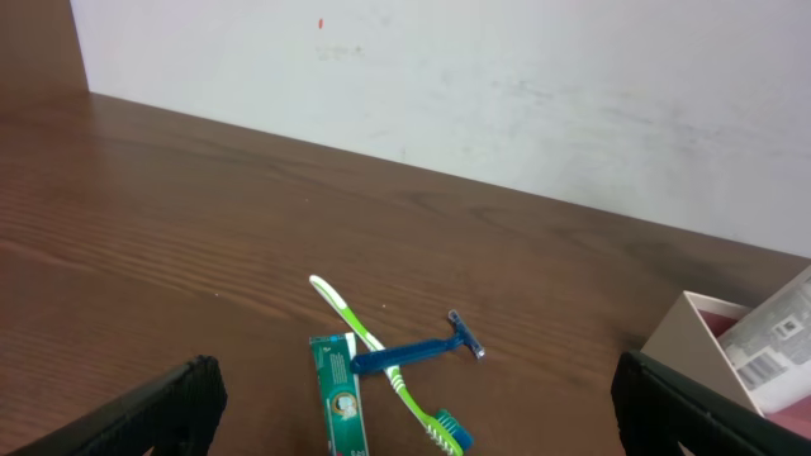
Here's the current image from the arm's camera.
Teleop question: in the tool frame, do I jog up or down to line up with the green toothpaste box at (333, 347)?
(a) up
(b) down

b

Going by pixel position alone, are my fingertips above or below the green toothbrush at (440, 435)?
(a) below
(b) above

b

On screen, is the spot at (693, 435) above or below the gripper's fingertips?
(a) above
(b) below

b

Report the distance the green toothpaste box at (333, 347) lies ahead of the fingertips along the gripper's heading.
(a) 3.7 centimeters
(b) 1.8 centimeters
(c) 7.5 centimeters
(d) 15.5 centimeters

d

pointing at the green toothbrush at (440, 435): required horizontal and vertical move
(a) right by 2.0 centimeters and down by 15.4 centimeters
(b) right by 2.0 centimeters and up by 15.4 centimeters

a

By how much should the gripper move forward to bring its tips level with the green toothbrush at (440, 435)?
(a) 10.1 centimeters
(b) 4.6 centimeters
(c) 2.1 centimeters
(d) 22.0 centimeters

a

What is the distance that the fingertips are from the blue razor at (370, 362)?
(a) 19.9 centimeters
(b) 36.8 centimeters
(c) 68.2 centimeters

a

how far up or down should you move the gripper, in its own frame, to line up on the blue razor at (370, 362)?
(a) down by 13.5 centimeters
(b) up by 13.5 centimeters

a

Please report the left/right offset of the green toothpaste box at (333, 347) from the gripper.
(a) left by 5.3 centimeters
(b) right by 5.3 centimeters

a

